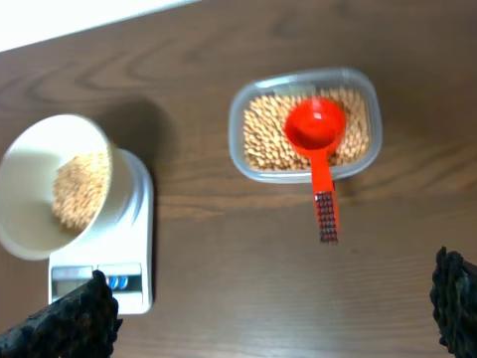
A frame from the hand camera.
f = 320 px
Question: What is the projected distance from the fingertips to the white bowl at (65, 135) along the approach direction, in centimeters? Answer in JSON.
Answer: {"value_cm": 32.3}

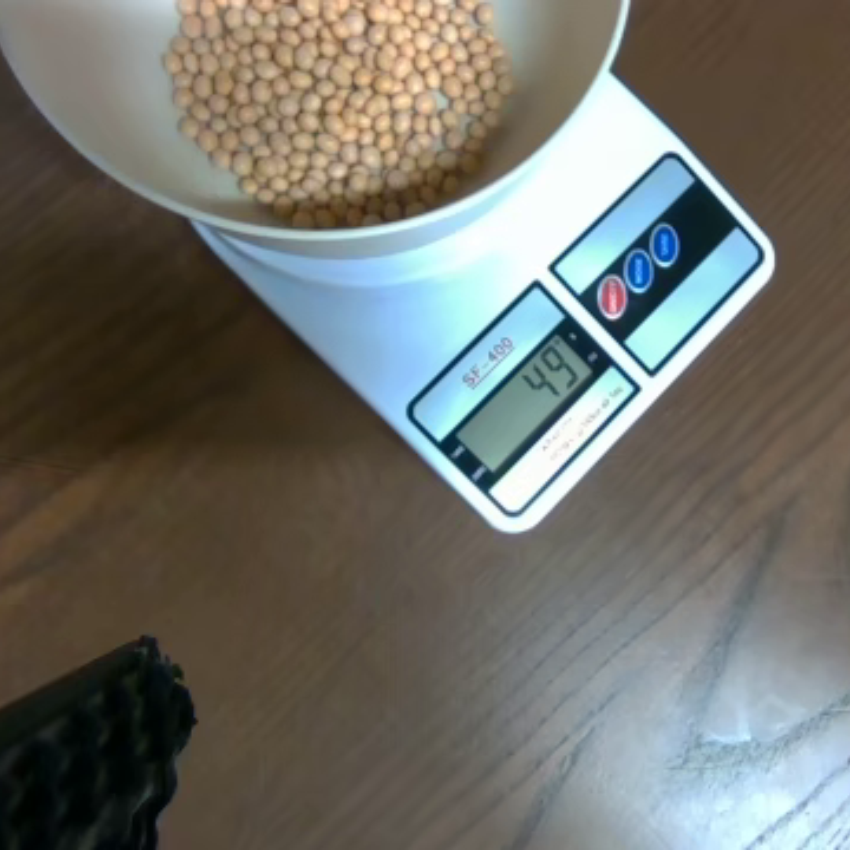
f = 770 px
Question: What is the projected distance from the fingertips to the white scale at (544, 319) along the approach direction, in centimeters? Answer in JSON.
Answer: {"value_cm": 19.4}

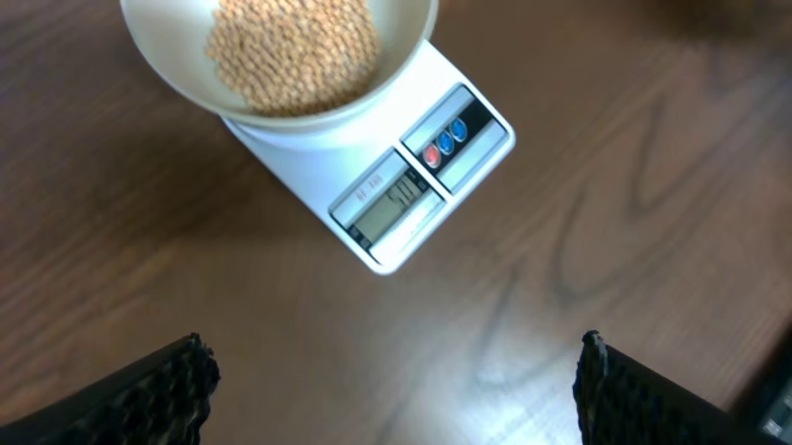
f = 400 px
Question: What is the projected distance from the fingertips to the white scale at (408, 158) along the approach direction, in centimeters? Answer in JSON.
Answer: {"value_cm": 21.1}

